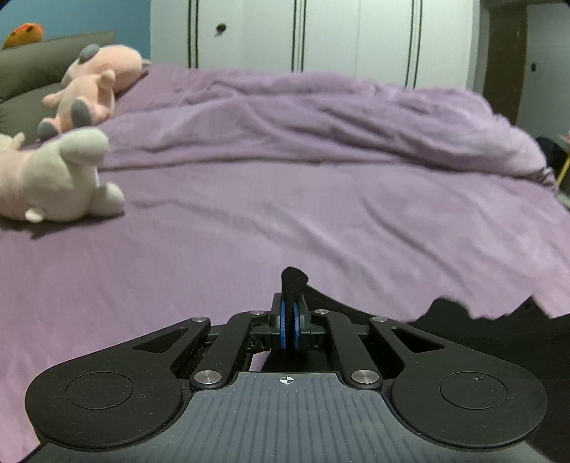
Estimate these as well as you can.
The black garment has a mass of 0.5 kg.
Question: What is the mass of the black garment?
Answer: The black garment has a mass of 0.5 kg.

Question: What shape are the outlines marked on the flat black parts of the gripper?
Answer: Round or oval

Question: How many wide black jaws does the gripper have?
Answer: Two

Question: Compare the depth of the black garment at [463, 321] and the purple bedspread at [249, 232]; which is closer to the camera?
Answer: black garment

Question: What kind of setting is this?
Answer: It is a bedroom, seen from over a bed.

